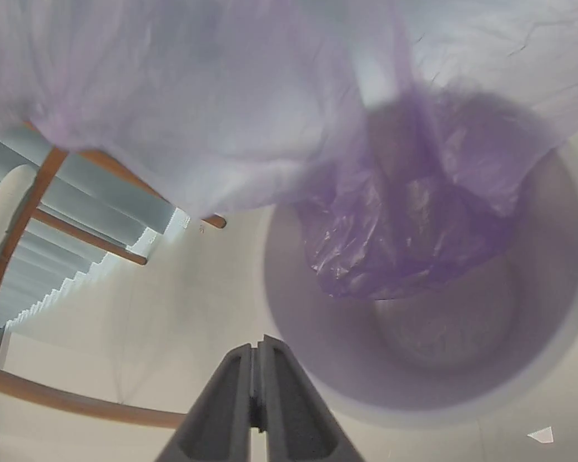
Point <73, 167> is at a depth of 53.0 cm.
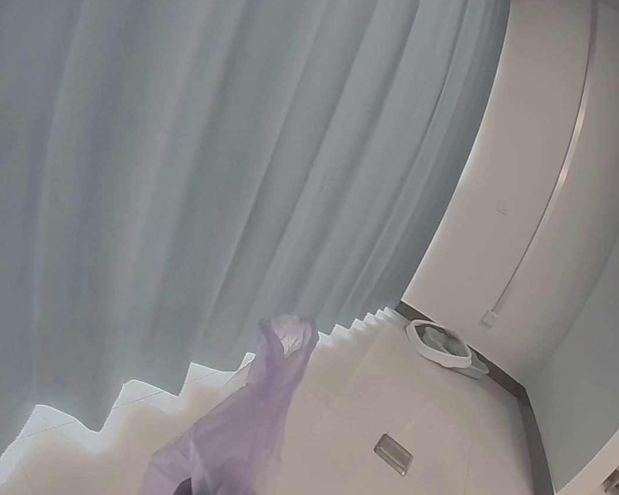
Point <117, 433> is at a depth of 45.7 cm.
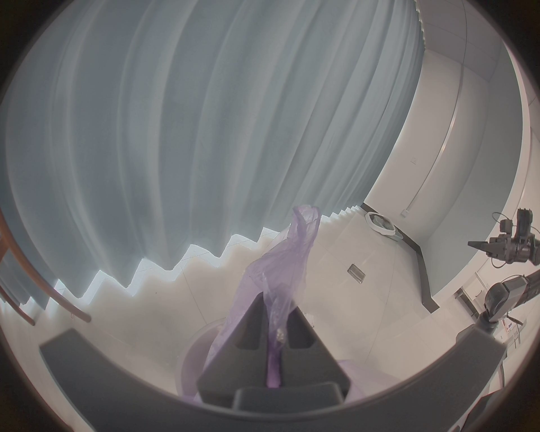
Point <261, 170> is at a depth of 50.2 cm.
